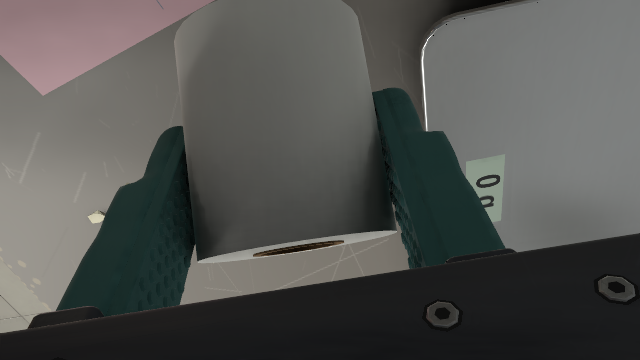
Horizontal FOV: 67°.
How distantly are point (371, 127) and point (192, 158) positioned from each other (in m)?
0.046

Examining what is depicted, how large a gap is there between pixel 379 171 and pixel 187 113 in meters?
0.051

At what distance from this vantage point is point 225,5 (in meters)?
0.118

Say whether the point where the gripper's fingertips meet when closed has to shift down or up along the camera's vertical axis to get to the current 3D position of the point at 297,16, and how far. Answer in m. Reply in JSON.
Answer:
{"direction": "up", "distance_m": 0.026}

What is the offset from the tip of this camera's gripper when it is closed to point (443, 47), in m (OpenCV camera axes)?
(0.073, -0.054, 0.098)

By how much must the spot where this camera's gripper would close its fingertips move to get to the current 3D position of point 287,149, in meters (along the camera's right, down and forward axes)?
(0.003, 0.007, -0.042)

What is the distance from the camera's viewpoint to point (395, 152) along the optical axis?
11.5cm

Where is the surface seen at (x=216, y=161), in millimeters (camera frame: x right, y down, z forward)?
(-24, -4, 114)

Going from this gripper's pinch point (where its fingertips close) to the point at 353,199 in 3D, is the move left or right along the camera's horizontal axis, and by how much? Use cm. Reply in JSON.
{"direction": "right", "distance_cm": 1.8}

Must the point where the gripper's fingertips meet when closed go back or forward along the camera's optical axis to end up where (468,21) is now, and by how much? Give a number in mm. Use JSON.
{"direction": "forward", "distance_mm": 89}

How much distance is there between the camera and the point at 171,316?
0.219 ft

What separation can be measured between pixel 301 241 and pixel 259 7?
0.057m

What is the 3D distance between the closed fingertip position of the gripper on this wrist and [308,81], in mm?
39

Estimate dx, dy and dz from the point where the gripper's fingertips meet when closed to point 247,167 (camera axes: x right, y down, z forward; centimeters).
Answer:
(-0.6, 1.1, -4.2)

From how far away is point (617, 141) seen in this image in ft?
0.976

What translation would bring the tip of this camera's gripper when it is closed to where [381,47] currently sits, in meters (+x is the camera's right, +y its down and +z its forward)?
(0.045, -0.061, 0.121)

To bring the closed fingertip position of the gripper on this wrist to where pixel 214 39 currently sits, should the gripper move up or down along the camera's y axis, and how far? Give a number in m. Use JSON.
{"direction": "up", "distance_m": 0.020}

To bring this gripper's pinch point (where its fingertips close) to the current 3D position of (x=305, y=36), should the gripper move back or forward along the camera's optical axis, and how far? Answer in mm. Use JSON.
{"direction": "back", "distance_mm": 35}

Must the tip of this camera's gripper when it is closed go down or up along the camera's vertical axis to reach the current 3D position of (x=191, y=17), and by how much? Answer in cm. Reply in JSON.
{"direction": "up", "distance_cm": 2.7}

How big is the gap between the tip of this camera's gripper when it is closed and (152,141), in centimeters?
18.0
